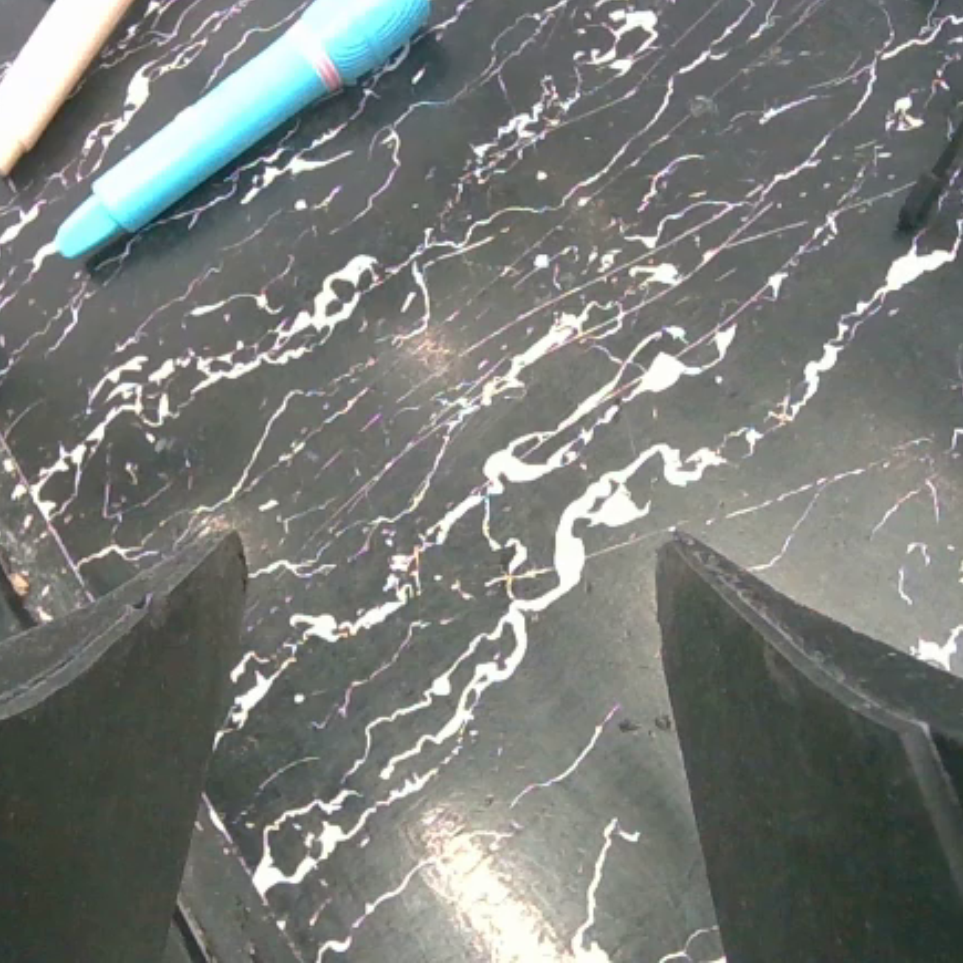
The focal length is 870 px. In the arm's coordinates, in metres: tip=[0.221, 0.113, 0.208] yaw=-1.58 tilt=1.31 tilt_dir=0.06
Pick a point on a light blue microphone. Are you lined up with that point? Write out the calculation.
Light blue microphone: at (357, 23)
Spot straight below the gripper: (582, 709)
Offset right in the image ≈ -0.091 m
Offset up in the image ≈ 0.334 m
Image right, in the arm's axes = (cos(yaw), sin(yaw)) = (cos(-1.58), sin(-1.58)) = (-0.009, -1.000)
Image up, in the arm's axes = (-sin(yaw), cos(yaw)) = (1.000, -0.009)
Move = offset right * image right + offset up * image up = -0.091 * (-0.009, -1.000) + 0.334 * (1.000, -0.009) = (0.335, 0.088) m
Target = tip + move = (0.221, 0.113) + (0.335, 0.088) = (0.556, 0.201) m
Distance to move = sqrt(0.335^2 + 0.088^2) = 0.346 m
Lined up (within 0.02 m)? 0.346 >= 0.02, so no
